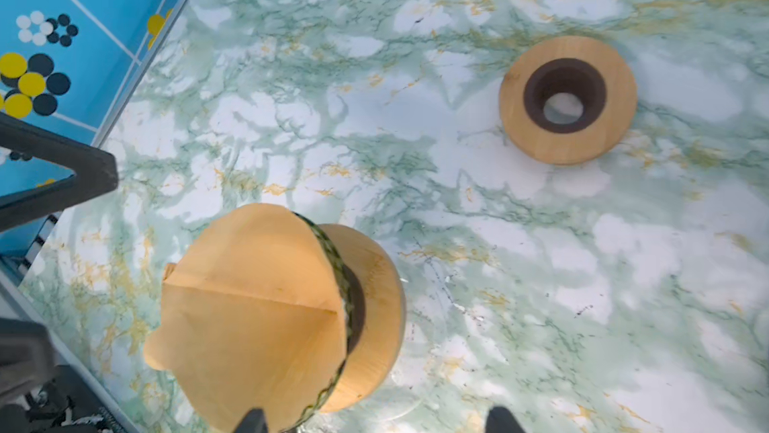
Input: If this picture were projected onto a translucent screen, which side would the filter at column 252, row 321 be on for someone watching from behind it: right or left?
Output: right
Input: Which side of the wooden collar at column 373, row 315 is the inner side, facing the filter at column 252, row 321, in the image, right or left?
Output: left
